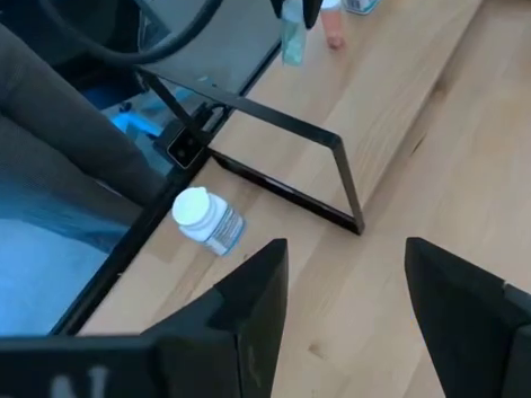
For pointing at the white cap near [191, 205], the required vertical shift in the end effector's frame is down.
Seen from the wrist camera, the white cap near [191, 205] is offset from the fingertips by 5.4in to the left.
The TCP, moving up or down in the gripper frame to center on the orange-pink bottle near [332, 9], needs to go 4.2in up.
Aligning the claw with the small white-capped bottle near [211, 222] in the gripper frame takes 4.7in to the left and 3.9in down.
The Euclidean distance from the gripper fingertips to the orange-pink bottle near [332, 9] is 14.9in.
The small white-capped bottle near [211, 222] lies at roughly 14.1in from the camera.
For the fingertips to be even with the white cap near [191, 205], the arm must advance 8.9in.
